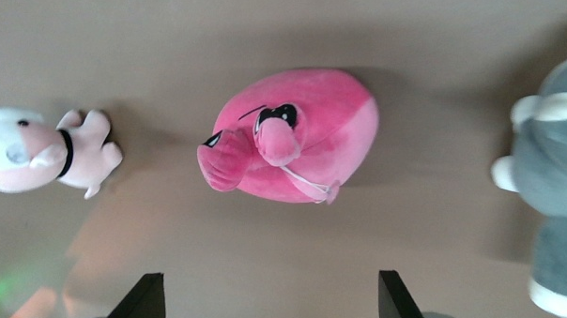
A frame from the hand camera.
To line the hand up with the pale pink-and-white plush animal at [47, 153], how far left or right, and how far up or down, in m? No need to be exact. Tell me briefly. Approximately 0.29 m to the left and 0.02 m up.
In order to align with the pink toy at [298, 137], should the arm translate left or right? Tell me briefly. right
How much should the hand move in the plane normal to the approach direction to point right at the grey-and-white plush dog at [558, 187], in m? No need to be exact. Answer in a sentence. Move 0.25 m to the right and 0.00 m up.
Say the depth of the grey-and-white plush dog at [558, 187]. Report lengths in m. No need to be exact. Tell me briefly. Around 0.32 m.
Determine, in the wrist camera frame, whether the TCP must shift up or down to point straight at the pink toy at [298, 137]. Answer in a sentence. The gripper should go up.
